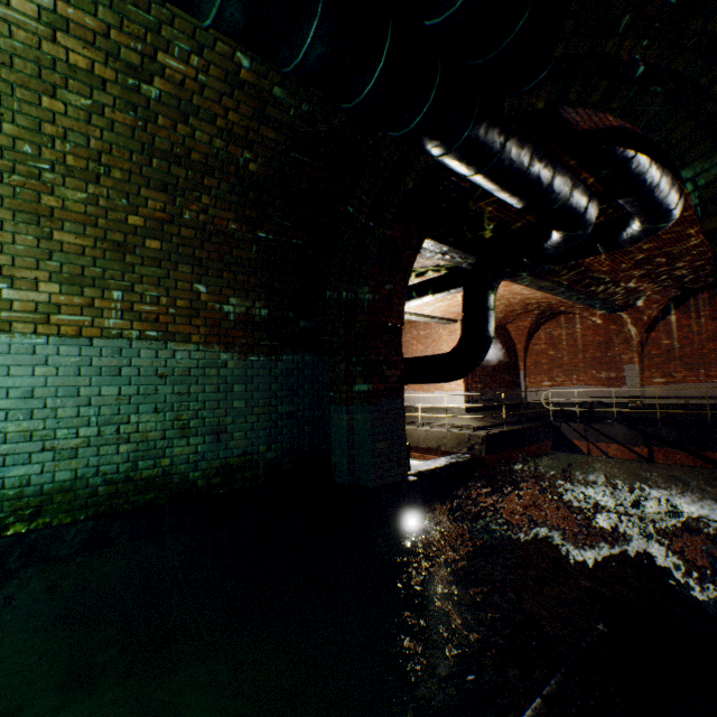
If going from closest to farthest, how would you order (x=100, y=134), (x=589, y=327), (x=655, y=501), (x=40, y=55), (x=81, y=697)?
(x=81, y=697)
(x=40, y=55)
(x=100, y=134)
(x=655, y=501)
(x=589, y=327)

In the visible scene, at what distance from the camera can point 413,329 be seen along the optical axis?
17328mm

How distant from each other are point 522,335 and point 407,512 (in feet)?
49.7

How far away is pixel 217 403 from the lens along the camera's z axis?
4.04 meters

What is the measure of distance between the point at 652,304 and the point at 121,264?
16443mm

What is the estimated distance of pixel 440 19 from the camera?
2385mm

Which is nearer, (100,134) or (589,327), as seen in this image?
(100,134)

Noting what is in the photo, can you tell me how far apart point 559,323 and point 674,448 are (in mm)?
6937

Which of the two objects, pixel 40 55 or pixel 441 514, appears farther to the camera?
pixel 441 514

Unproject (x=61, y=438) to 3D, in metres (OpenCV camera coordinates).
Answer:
(-2.63, 0.71, 3.18)

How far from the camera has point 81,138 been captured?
304cm

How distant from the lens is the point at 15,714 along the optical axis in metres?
1.92

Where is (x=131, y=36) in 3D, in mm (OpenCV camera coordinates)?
(-1753, -2488, 2770)

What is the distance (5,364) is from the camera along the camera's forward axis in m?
2.98

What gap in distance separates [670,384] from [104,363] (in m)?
17.7

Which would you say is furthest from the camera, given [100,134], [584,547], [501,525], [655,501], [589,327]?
[589,327]

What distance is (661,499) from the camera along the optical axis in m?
12.1

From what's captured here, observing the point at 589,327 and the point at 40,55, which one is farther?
the point at 589,327

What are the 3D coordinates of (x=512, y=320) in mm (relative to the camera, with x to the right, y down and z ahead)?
(7305, -1780, 17000)

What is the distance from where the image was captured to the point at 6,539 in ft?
9.32

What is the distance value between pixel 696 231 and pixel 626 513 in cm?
1003

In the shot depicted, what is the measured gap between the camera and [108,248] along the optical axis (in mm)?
3412

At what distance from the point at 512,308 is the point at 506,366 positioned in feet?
11.6
